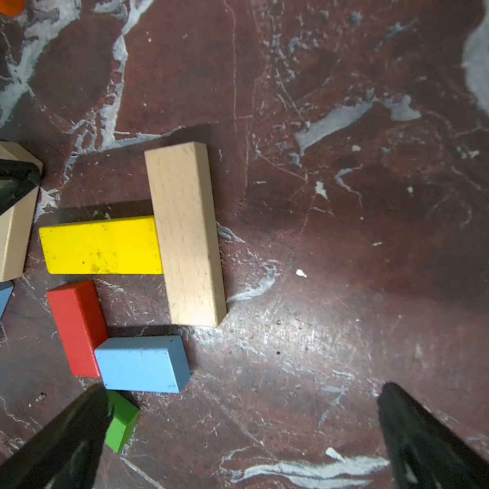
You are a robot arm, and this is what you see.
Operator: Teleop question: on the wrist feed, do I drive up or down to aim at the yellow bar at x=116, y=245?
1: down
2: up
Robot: 2
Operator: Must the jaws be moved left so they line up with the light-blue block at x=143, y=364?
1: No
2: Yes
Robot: 2
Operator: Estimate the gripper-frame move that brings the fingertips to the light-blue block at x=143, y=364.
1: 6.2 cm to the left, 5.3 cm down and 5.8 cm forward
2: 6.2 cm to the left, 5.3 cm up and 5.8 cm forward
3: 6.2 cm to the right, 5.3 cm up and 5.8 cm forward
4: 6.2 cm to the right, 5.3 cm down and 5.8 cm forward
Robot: 1
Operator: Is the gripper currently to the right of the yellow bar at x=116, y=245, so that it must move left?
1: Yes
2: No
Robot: 1
